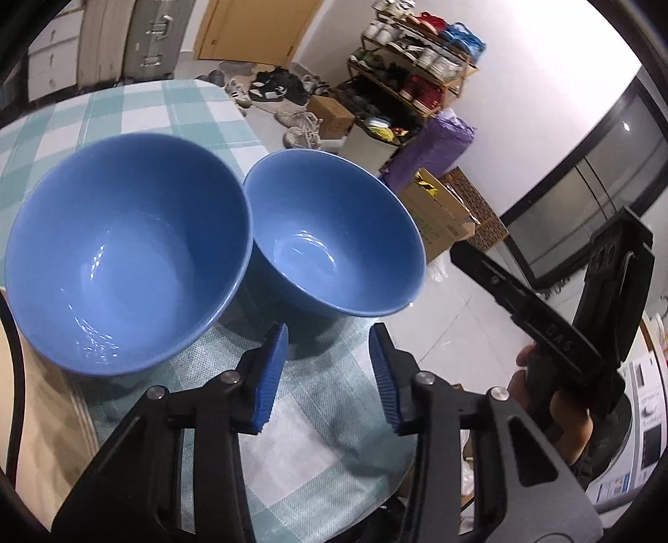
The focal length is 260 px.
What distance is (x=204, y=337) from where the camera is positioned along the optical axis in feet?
0.70

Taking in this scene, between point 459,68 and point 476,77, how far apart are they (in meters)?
0.27

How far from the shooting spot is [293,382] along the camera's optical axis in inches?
9.01

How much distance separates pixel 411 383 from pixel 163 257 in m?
0.23

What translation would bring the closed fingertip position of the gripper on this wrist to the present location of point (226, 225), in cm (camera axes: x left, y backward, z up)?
(7.7, -5.7, 6.3)

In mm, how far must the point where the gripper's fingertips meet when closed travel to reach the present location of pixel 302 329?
138

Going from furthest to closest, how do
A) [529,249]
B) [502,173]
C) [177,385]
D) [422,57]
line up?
[529,249]
[502,173]
[422,57]
[177,385]

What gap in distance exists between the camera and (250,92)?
1.41 meters

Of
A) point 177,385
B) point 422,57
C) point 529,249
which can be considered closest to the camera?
point 177,385

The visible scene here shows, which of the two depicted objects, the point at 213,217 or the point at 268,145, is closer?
the point at 213,217

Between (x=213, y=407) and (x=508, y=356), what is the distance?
78.86 inches

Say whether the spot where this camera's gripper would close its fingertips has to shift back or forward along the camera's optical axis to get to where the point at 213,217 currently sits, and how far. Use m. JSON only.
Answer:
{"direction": "forward", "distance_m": 0.068}

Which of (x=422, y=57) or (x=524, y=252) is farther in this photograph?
(x=524, y=252)

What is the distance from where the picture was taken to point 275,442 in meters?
0.19

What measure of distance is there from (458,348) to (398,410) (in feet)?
4.54

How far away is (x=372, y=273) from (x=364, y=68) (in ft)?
5.75

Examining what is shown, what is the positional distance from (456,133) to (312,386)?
147.4 cm

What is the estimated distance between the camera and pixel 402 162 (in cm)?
142.7

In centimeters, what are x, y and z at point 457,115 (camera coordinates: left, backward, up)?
(-90.7, -138.5, 100.6)

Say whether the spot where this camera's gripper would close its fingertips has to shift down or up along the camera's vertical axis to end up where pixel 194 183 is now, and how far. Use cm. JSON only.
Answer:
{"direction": "up", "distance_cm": 10.4}

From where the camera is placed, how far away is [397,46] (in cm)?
110.6

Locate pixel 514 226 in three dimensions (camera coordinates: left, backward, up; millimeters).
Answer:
(-1748, -1893, 325)

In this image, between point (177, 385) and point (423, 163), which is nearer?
point (177, 385)

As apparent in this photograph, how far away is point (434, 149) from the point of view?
1.28 meters

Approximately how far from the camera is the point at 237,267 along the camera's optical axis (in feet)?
0.51

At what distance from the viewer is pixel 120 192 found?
17.5 cm

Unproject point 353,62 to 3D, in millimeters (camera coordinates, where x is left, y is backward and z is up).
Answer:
(-193, -1399, 1408)
